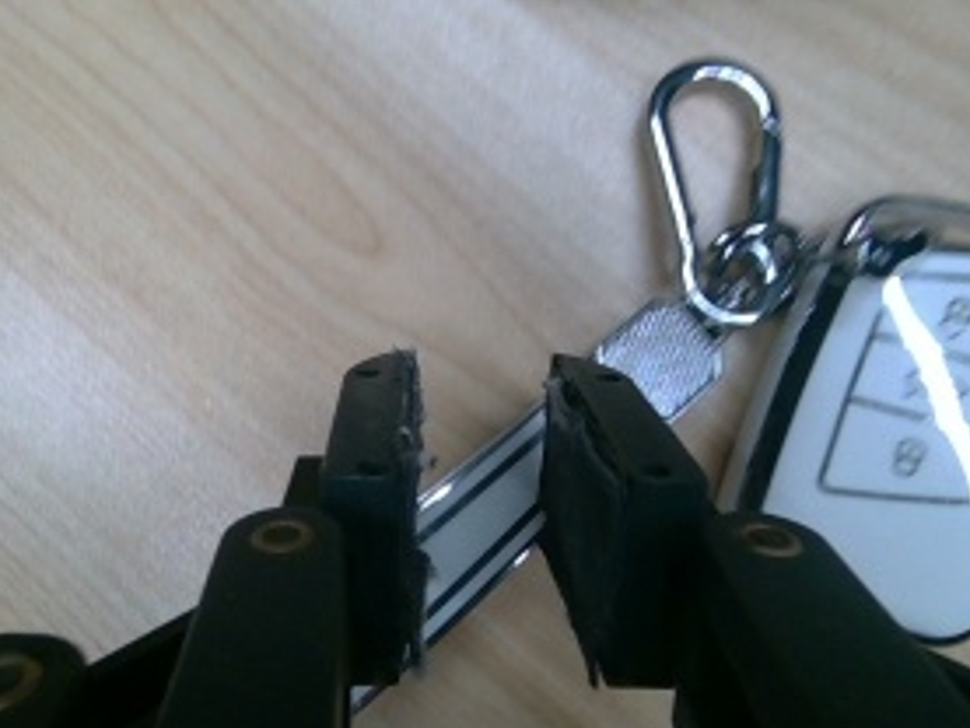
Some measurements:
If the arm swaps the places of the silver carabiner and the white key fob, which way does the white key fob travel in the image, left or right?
Left
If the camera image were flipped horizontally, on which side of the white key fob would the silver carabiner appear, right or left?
Right
